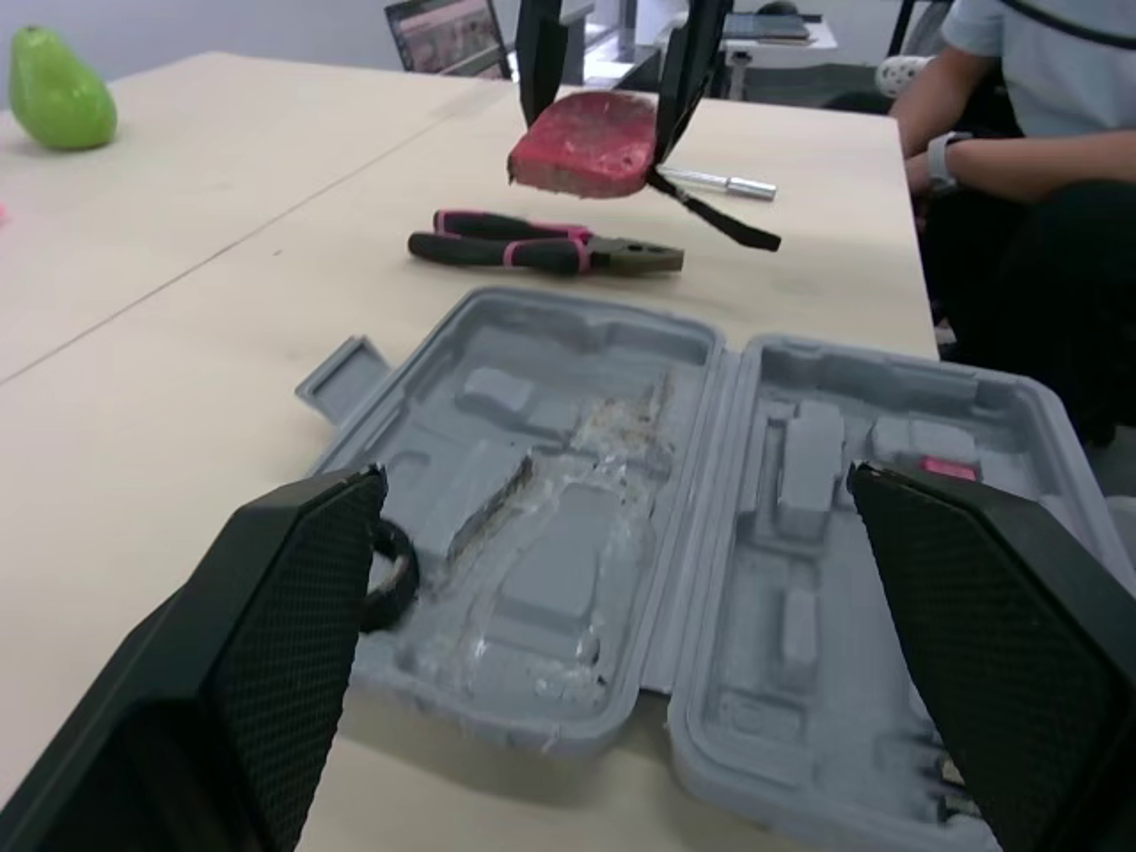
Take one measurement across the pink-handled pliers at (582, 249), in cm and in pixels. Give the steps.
Real size ≈ 15.2 cm
Endpoints: (411, 234), (682, 258)
Size in pixels = sqrt((682 - 411)^2 + (258 - 234)^2) = 272 px
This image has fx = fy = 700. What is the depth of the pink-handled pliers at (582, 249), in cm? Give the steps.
Distance = focal length * real size / size in pixels = 700 * 15.2 / 272 = 39.1 cm
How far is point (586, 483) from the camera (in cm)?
24.4
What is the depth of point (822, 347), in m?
0.29
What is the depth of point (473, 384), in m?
0.27
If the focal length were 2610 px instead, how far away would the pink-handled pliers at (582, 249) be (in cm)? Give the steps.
Distance = focal length * real size / size in pixels = 2610 * 15.2 / 272 = 145.9 cm
